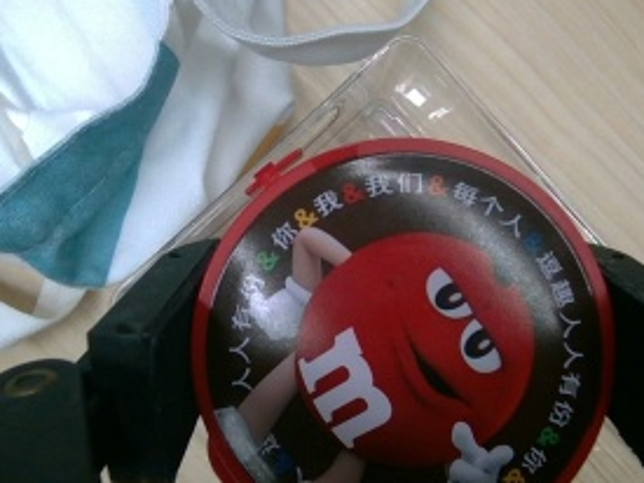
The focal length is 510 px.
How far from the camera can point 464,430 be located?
0.243 ft

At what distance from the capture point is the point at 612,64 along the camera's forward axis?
275 millimetres

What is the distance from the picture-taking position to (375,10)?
27.2 cm

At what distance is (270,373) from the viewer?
76mm

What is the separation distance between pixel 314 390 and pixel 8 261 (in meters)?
0.245

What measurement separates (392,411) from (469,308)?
19 millimetres

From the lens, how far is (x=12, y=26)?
26.3cm

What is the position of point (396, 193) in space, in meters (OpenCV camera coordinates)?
(0.011, -0.007, 0.075)

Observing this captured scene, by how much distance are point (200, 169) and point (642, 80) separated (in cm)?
24.7

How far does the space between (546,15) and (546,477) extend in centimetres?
27.3

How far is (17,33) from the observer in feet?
0.864

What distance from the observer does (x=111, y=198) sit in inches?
7.74

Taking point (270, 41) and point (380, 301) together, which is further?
point (270, 41)

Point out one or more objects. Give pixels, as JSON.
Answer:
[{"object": "clear plastic box", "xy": [413, 87]}]

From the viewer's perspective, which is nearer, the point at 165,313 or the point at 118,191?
the point at 165,313

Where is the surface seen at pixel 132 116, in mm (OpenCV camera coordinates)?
(-64, -42, 174)

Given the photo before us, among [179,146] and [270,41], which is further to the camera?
[179,146]

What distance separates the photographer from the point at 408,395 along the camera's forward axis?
7.4 cm
